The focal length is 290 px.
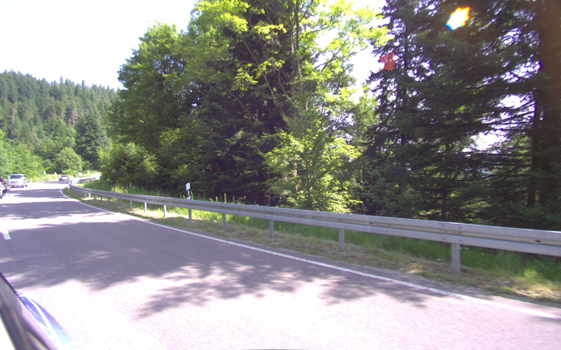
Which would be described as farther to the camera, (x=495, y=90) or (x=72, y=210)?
(x=72, y=210)

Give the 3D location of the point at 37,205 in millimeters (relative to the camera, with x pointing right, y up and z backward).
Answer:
(-14571, -1852, -17812)

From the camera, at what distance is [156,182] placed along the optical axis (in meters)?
36.6

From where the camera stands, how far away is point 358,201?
16.1m

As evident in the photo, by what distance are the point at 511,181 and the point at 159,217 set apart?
12857mm

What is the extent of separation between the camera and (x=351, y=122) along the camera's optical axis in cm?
3664

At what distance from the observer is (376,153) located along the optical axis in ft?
103

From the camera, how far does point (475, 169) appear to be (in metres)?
8.21

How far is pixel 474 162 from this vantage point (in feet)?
27.8

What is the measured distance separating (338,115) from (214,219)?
10278 mm

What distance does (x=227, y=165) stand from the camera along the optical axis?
19.1m

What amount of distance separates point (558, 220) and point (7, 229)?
14310mm

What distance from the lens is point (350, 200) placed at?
1597 cm

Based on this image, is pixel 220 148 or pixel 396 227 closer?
pixel 220 148

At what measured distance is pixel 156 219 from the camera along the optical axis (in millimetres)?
10907

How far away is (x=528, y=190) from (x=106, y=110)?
3431 cm

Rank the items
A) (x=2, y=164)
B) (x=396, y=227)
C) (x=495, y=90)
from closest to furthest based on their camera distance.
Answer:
(x=495, y=90), (x=396, y=227), (x=2, y=164)

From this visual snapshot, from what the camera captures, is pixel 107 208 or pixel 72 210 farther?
pixel 107 208

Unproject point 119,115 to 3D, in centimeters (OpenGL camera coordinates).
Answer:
(-1651, 603, -3076)

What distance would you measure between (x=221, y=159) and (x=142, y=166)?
80.3ft

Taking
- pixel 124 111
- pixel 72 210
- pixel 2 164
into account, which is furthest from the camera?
pixel 2 164

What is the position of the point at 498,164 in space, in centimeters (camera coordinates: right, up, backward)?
(734, 30, -964)

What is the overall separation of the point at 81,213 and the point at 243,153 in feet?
26.1
